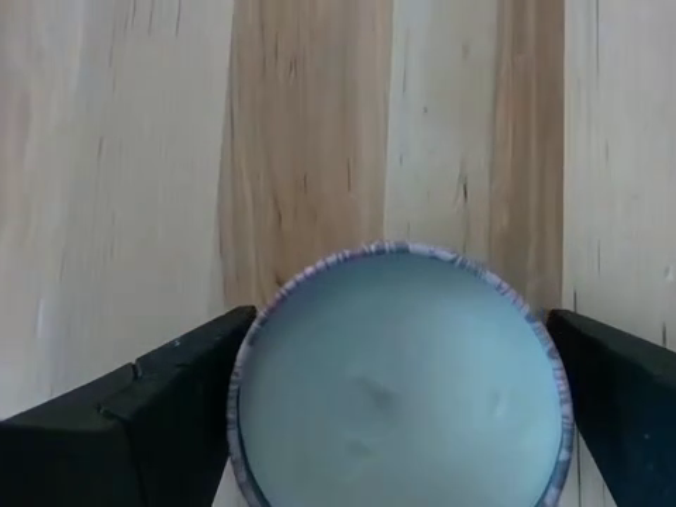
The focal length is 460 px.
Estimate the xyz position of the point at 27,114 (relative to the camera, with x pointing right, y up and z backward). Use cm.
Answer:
(-8.6, 3.9, -13.1)

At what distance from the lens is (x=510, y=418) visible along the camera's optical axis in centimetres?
7.9

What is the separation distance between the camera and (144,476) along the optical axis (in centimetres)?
6.3

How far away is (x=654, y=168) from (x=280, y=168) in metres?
0.09

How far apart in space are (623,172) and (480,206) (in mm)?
35

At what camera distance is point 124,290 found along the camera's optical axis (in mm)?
122

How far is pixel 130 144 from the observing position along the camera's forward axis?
12.6 cm

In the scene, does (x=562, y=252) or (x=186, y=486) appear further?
(x=562, y=252)

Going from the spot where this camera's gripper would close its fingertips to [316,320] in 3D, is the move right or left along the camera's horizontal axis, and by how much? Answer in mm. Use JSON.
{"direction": "left", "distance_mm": 20}

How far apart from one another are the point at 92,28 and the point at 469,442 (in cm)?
14.3

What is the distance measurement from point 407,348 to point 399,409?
11 mm

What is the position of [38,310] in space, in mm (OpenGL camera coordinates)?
(-79, -15, -125)

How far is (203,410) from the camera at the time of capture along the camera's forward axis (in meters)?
0.08

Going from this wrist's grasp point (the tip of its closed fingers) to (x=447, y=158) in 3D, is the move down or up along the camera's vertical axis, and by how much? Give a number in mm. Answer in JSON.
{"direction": "up", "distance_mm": 44}

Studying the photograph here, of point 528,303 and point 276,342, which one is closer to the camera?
point 276,342

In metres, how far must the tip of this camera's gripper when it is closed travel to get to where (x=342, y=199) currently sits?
0.04

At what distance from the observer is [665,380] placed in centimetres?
6.8

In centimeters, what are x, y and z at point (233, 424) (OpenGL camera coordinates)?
(-1.9, -3.0, -8.2)

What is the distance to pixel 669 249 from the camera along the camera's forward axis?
102 millimetres

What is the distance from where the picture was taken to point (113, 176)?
125 millimetres

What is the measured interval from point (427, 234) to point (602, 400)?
5.2 centimetres

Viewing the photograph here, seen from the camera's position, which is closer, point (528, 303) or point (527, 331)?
point (527, 331)

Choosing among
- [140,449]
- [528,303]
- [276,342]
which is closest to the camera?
[140,449]

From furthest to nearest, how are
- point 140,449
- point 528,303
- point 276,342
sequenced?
point 528,303
point 276,342
point 140,449

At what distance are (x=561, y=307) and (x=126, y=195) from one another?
0.11 metres

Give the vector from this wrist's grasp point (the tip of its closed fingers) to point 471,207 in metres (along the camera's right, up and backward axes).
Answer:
(0.016, 0.031, -0.002)

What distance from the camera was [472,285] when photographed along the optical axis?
8.0cm
